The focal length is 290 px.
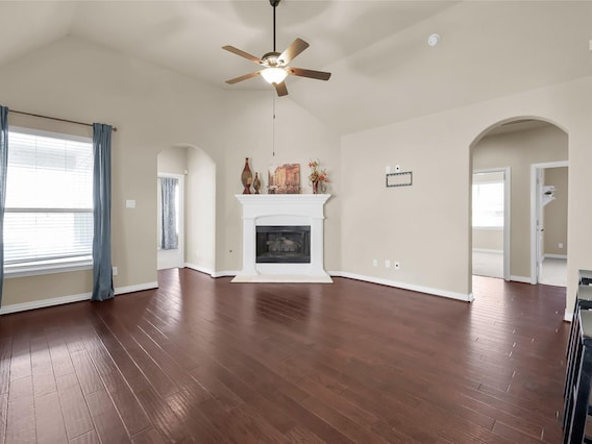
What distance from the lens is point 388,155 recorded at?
5.06 m

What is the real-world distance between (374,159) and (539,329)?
10.7ft

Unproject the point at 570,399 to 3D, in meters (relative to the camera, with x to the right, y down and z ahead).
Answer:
(1.46, 0.95, 1.61)

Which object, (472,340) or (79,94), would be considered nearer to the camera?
(472,340)

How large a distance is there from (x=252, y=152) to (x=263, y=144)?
0.26 m

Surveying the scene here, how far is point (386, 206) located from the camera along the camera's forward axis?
5.10 m

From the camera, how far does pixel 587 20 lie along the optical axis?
2.89 meters

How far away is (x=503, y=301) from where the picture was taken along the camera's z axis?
425 cm

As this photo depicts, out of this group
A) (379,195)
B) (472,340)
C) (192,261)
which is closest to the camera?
(472,340)

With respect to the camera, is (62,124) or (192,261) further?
(192,261)

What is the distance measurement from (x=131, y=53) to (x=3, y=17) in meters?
1.84

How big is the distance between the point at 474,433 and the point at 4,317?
4681 mm

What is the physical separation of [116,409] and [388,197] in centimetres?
453

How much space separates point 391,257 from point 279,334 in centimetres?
279

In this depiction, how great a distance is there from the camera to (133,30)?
370 cm

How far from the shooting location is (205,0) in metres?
3.13

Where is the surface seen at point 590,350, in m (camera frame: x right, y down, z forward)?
(1.26, 0.55, 1.29)

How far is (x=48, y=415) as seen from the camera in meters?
1.74

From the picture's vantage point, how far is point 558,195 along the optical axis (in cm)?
825

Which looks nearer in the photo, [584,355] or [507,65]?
[584,355]

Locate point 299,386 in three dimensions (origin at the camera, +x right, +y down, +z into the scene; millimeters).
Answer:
(23, 1161, 2078)

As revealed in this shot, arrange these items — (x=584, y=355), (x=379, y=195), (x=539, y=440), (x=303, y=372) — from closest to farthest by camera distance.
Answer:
(x=584, y=355) < (x=539, y=440) < (x=303, y=372) < (x=379, y=195)

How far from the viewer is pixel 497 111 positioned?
3.92m
